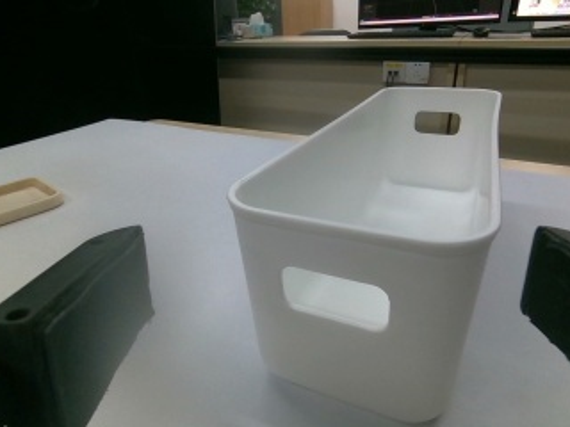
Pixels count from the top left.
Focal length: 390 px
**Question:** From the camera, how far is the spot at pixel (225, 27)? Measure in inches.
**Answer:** 81.2 inches

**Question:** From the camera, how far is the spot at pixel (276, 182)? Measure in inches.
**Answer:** 7.3 inches

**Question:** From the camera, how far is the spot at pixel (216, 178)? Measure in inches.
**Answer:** 16.9 inches

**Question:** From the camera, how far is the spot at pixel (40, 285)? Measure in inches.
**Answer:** 2.5 inches

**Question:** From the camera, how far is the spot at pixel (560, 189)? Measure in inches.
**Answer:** 14.1 inches

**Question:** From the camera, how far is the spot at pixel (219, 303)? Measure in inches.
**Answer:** 9.5 inches

